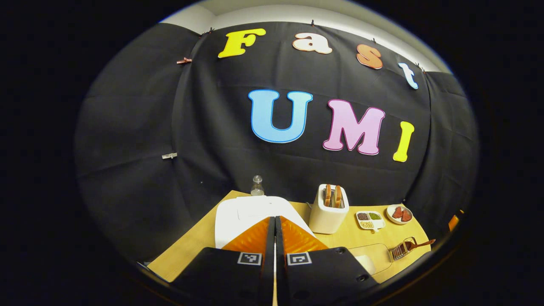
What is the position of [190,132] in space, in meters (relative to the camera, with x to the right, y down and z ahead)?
(-0.510, -0.165, 0.721)

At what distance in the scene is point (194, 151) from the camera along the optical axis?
0.742 metres

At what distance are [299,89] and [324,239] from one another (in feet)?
2.624

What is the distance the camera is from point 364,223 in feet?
1.492

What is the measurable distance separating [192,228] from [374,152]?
0.997m

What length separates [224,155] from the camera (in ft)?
2.376

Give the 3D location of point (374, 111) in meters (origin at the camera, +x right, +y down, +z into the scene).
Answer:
(0.564, -0.277, 0.562)

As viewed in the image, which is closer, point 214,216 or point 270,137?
point 214,216

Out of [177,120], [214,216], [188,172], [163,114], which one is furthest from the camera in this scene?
[188,172]

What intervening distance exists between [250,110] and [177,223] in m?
1.022

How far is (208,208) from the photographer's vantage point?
81.6 cm

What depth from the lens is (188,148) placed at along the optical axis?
73.5 cm

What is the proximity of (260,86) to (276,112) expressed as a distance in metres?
0.193

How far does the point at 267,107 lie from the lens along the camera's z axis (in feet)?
2.206

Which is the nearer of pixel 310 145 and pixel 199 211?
pixel 310 145

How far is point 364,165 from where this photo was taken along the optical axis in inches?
25.17

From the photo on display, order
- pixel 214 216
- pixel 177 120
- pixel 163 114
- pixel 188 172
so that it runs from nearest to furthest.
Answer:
1. pixel 214 216
2. pixel 163 114
3. pixel 177 120
4. pixel 188 172

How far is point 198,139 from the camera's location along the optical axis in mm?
736

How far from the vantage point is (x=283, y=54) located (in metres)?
0.568

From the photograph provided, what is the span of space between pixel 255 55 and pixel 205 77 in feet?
1.110

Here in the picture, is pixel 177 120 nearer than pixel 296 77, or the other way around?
pixel 296 77

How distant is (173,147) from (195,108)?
0.312 meters

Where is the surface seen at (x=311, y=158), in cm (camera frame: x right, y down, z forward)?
(20.4, 1.7, 68.7)
